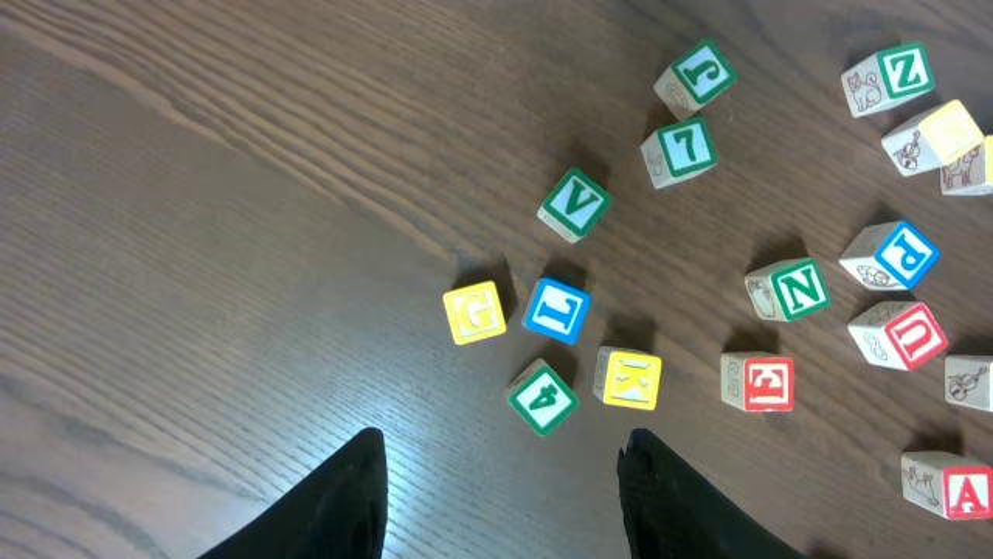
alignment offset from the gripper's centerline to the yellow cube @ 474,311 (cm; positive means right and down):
[-1.4, 6.8]
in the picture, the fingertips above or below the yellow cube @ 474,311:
below
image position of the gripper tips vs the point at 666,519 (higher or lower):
higher
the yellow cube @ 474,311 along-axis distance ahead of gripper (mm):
176
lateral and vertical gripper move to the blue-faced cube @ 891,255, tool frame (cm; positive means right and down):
[22.8, 4.3]
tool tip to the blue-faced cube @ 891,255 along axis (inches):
7.7
